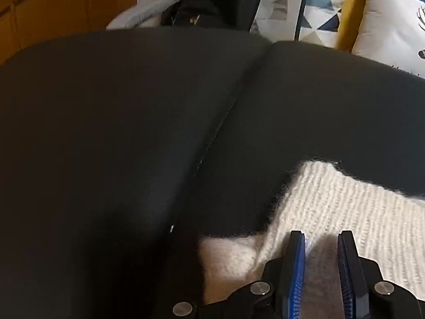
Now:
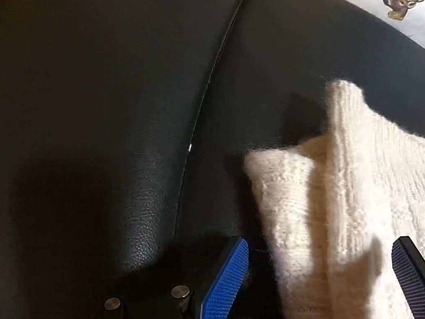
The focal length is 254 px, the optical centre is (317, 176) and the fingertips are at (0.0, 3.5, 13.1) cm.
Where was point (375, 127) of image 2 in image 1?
[357, 205]
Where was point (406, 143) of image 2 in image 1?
[415, 216]
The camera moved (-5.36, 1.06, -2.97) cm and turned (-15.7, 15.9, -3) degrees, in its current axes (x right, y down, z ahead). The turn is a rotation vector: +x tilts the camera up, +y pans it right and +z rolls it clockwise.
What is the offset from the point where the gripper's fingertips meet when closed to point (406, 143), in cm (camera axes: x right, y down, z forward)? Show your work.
Match in image 1: (415, 216)
Lens distortion: small
Without the rotation = (415, 216) rotated by (15.7, -15.9, 3) degrees = (339, 148)
Shift in x = 339 - 406 = -67 px
Pixels from centre = 339 - 317 = 22 px
Depth = (focal length · move right - pixels from centre · move ahead) / shift = (254 · (-5.36) - 22 · (-2.97)) / (-67) = (-1361.44 - (-65.34)) / (-67) = -1296.1 / (-67) = 19.3 cm
Right of the camera ≈ 7.0 cm
Down from the camera ≈ -2.6 cm
Offset = (right, down, depth) - fingertips = (7.0, -2.6, 19.3) - (0.0, 3.5, 13.1) = (7.0, -6.1, 6.2) cm
Between the fingers? no
